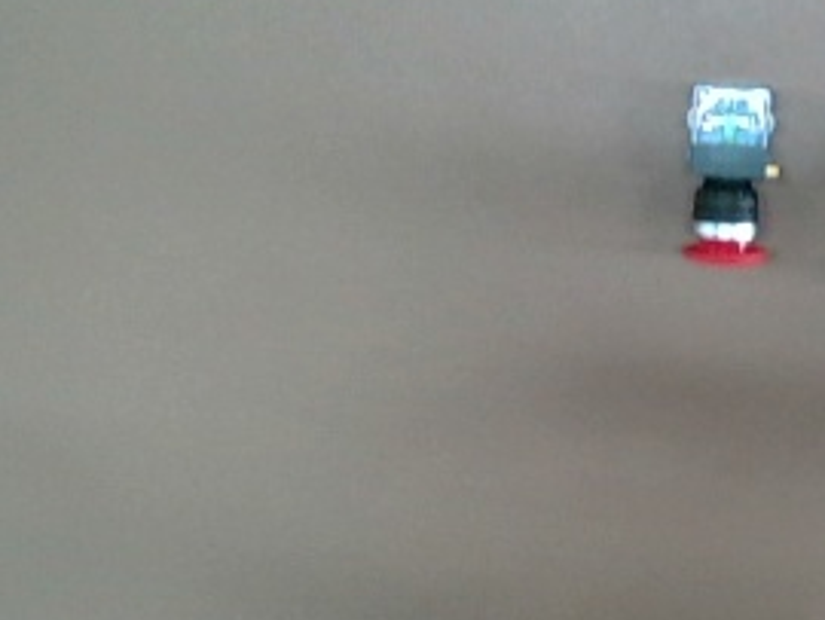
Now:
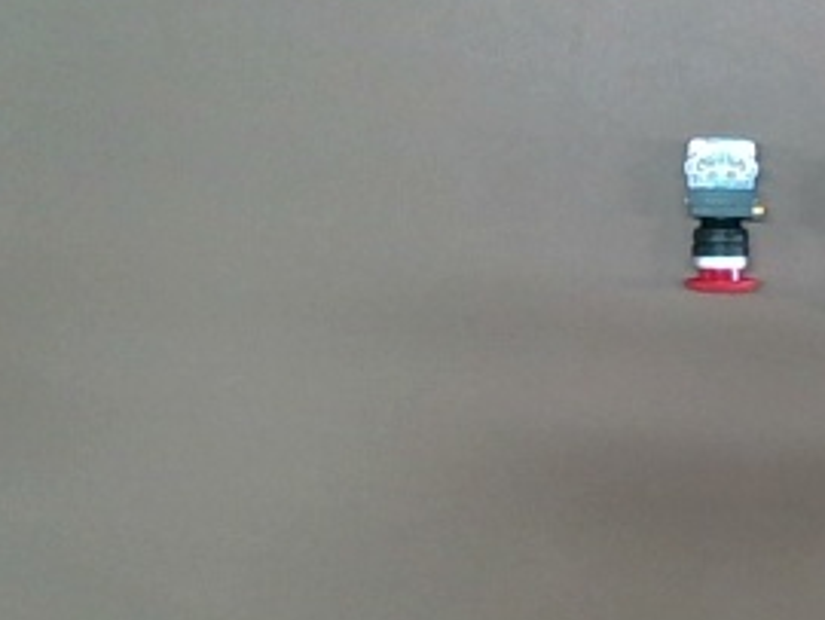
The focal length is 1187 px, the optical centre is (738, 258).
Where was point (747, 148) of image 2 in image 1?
[761, 97]
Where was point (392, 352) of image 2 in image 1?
[346, 315]
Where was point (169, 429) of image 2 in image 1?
[93, 391]
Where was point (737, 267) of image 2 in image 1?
[745, 236]
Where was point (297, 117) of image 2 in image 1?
[236, 39]
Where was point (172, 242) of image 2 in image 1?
[92, 180]
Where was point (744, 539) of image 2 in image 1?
[741, 537]
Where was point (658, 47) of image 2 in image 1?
out of view
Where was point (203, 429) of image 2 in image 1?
[131, 392]
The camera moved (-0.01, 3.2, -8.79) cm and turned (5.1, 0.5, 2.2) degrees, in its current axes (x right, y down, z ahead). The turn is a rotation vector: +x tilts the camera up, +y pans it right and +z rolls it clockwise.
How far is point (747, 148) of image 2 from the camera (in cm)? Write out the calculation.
Same point in image 1: (761, 97)
Lens distortion: small
With the camera's turn undone = (761, 97) rotated by (-5.1, -0.5, -2.2) degrees = (746, 203)
Shift in y = 203 - 148 = 55 px
Pixels from centre = 203 - 258 = -55 px
Depth = (focal length * move down - pixels from centre * move ahead) / shift = (1187 * 3.2 - (-55) * (-8.79)) / 55 = (3798.4 - 483.45) / 55 = 3314.95 / 55 = 60.3 cm
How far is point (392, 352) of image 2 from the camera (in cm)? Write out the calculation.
Same point in image 1: (346, 315)
Lens distortion: small
With the camera's turn undone = (346, 315) rotated by (-5.1, -0.5, -2.2) degrees = (335, 437)
Shift in y = 437 - 352 = 85 px
Pixels from centre = 437 - 258 = 179 px
Depth = (focal length * move down - pixels from centre * move ahead) / shift = (1187 * 3.2 - 179 * (-8.79)) / 85 = (3798.4 - (-1573.41)) / 85 = 5371.81 / 85 = 63.2 cm
